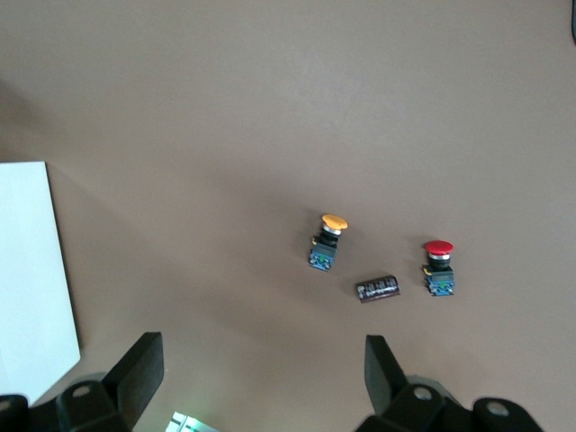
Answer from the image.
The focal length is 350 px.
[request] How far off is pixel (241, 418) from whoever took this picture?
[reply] 25 in
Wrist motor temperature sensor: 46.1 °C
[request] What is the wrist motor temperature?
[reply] The wrist motor temperature is 46.1 °C.
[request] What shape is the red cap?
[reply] Round, like a mushroom.
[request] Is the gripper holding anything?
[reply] No, it's empty.
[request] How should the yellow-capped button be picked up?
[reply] Grip it gently by the sides of its body, without pressing the cap.
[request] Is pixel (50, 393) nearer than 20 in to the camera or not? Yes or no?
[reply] no
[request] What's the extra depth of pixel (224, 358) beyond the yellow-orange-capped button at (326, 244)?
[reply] 3 in
